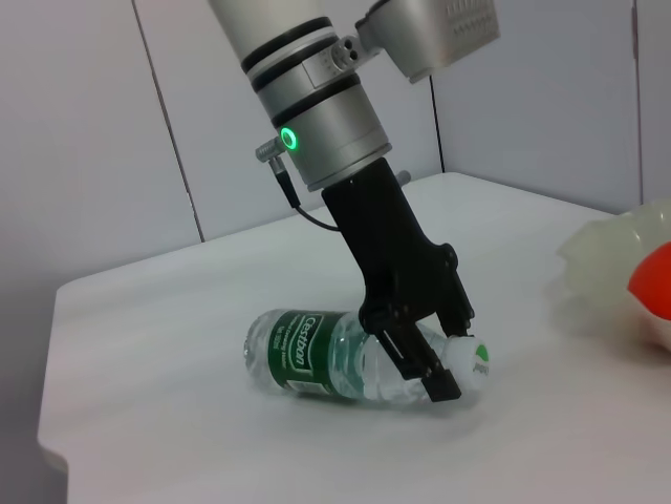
Query: If a vertical crop line were drawn between the white cap at pixel (467, 357) and the bottle at pixel (304, 352), which side, left or right, should you keep to retain the bottle at pixel (304, 352)?
Result: left
Query: If a robot told to pick up whichever of the bottle at pixel (304, 352) or the white cap at pixel (467, 357) is on the left grabbed the wrong one, which did it grab?
Result: the white cap
